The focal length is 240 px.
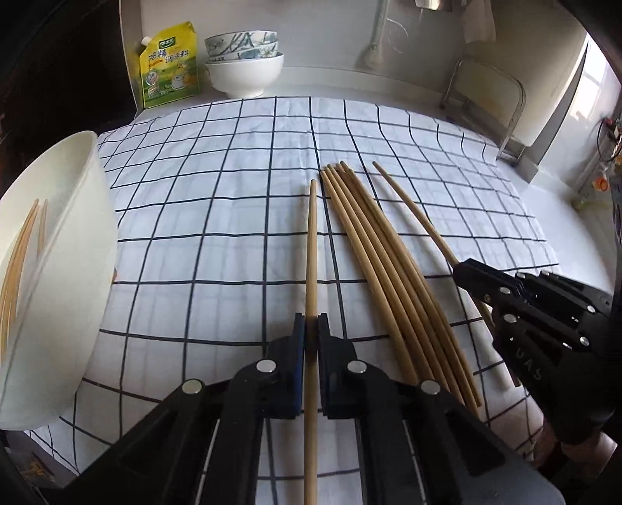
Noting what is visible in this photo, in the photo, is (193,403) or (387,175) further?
(387,175)

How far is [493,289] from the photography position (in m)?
0.113

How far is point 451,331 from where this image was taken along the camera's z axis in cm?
12.9

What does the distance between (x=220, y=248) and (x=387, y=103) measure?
16.63 inches

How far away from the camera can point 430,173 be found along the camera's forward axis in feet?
0.777

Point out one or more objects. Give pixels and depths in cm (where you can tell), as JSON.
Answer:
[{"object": "white checked cloth", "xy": [218, 217], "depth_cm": 17.3}, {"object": "yellow pouch", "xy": [167, 65]}, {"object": "metal rack", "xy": [485, 104], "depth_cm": 29.0}, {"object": "white tub", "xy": [51, 248]}]

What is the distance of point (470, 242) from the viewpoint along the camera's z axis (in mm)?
185

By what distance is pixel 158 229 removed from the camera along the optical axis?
16.3cm

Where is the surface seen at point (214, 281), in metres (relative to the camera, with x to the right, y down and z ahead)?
(-0.062, 0.014, 0.144)

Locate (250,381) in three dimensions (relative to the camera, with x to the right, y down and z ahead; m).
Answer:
(-0.019, 0.039, 0.068)

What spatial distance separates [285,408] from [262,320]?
7.4 centimetres

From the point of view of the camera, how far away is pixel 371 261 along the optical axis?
15.8 centimetres

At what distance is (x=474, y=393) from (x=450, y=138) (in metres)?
0.340

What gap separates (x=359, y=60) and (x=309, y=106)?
0.779ft

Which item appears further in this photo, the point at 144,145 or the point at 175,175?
the point at 144,145

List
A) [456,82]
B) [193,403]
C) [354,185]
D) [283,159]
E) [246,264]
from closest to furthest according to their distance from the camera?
1. [193,403]
2. [246,264]
3. [354,185]
4. [283,159]
5. [456,82]

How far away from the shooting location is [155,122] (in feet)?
0.829

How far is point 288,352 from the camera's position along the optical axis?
0.087 metres
